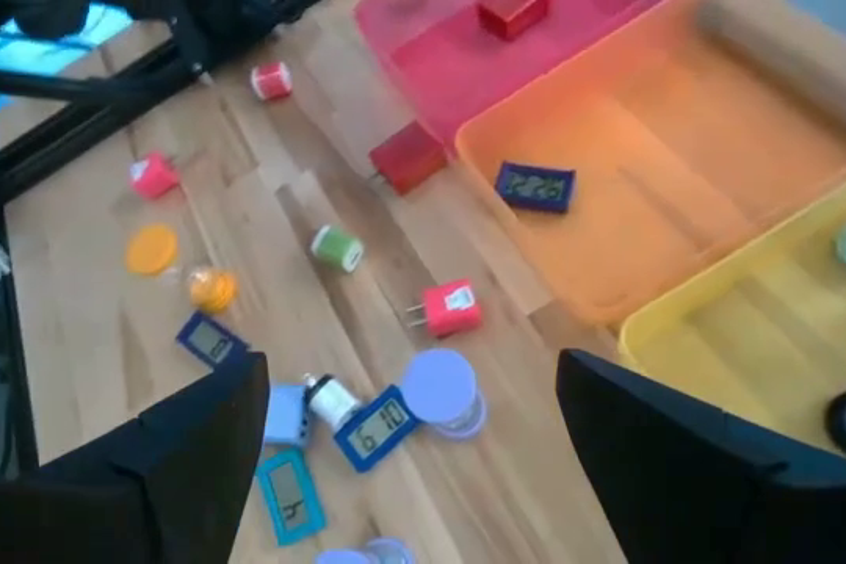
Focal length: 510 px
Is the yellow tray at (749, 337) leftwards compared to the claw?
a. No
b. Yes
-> a
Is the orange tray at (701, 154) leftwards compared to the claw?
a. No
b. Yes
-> a
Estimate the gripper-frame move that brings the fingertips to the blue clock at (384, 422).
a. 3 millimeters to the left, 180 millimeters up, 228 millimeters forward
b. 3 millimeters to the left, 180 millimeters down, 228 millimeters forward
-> b
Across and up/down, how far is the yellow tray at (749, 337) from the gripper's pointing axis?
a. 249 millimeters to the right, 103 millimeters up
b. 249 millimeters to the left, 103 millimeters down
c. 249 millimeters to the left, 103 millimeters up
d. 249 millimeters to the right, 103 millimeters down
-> d
